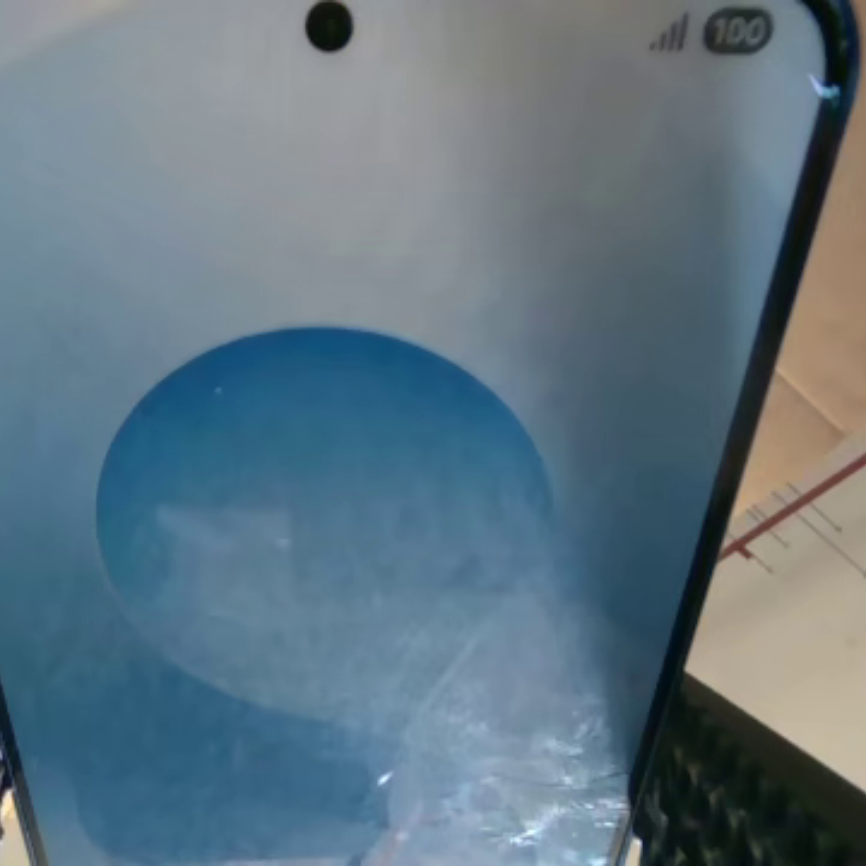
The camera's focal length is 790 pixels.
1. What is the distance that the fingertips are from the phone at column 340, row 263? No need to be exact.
The gap is 6 cm.
